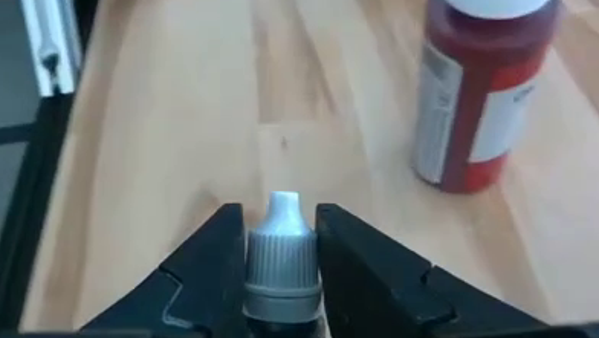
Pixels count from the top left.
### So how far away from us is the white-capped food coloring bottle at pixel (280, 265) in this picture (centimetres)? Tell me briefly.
Estimated at 10.0 cm.

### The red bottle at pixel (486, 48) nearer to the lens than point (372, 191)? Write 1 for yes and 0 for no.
1

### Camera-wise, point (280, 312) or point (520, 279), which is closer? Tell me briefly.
Should be point (280, 312).

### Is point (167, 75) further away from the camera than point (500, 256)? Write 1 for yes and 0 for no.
1

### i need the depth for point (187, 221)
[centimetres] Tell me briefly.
Looks like 20.2 cm.

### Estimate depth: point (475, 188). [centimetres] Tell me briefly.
Roughly 19.4 cm.

